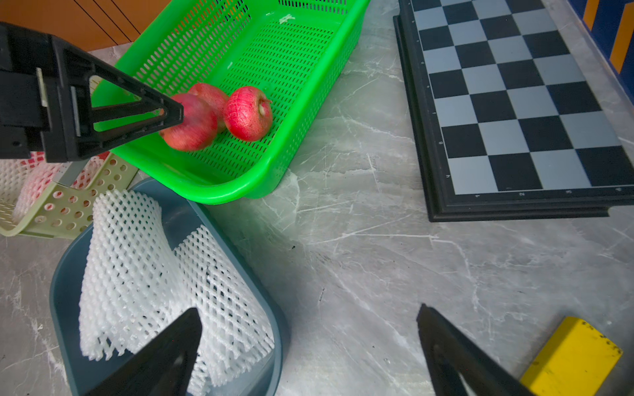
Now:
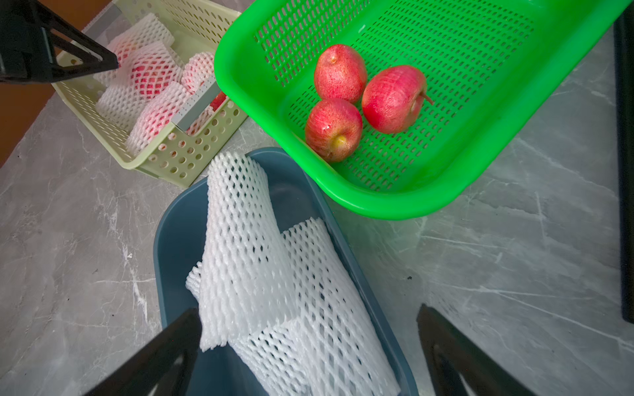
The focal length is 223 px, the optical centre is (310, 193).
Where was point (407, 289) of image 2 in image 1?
[293, 257]
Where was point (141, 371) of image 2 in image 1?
on the gripper
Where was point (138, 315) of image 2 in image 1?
[57, 381]
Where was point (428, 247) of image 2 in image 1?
[303, 218]
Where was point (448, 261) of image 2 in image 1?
[318, 223]
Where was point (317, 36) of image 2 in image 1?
[189, 79]
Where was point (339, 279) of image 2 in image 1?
[224, 263]
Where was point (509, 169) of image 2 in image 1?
[348, 142]
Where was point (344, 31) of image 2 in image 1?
[215, 70]
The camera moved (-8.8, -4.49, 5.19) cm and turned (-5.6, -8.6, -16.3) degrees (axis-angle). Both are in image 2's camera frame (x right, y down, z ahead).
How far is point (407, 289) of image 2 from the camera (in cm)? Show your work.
In image 1: (293, 257)
Lens distortion: small
With the camera's turn undone = (293, 257) rotated by (5.6, 8.6, 16.3) degrees = (312, 232)
Shift in x = 312 - 407 = -95 px
Pixels from centre = 312 - 310 = 2 px
Depth = (focal length * move right - pixels from centre * move ahead) / shift = (223 * (-8.8) - 2 * 5.19) / (-95) = (-1962.4 - 10.38) / (-95) = -1972.78 / (-95) = 20.8 cm
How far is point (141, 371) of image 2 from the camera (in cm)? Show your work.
In image 1: it moves with the camera, so can't triangulate
Depth by eye ~ 6.4 cm
